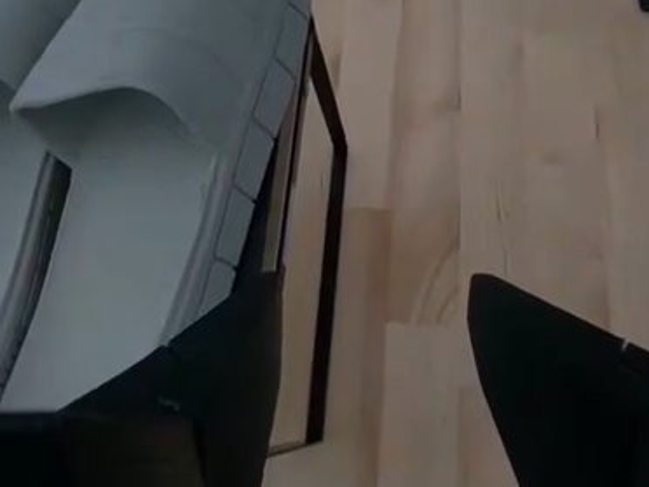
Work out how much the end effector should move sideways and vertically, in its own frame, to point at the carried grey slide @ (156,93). The in-plane displacement from the gripper axis to the carried grey slide @ (156,93) amounts to 6.6cm left and 2.7cm up.
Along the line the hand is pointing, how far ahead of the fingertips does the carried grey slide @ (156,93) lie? Only counting the approach direction, the carried grey slide @ (156,93) is forward of the fingertip plane by 8.9cm.
